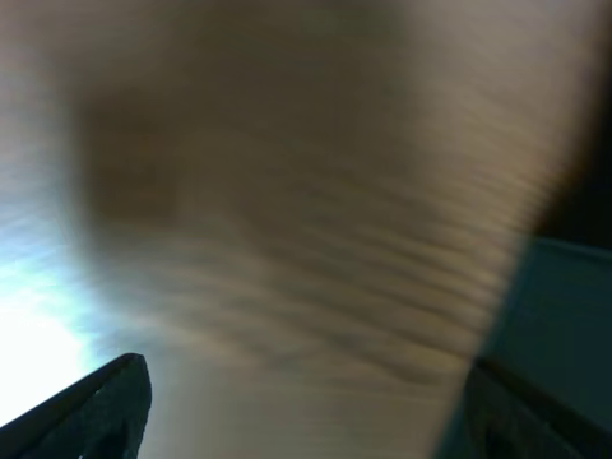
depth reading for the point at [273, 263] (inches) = 6.6
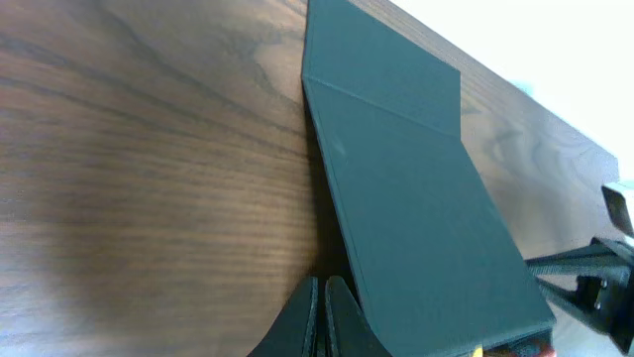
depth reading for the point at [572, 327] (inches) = 19.6
